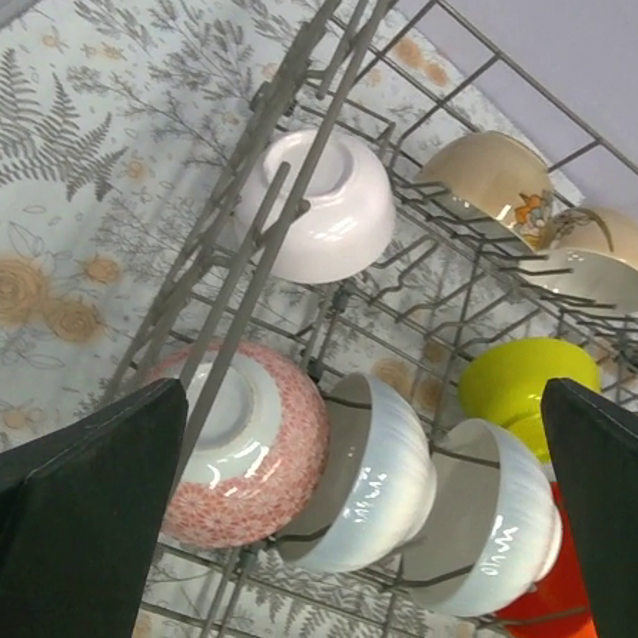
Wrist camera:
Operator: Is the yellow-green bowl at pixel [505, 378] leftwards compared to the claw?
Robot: no
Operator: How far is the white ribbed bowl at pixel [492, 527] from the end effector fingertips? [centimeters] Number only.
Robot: 22.9
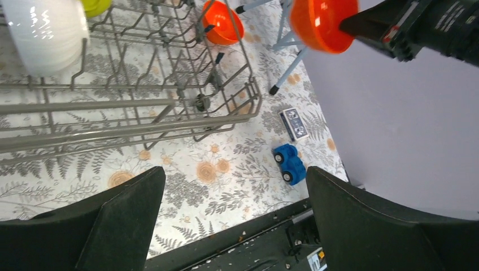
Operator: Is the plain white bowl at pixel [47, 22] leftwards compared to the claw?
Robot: yes
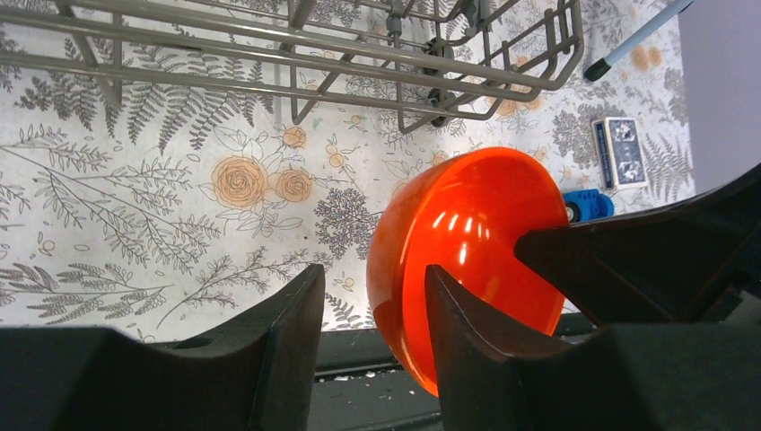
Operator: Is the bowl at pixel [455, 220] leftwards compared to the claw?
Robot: no
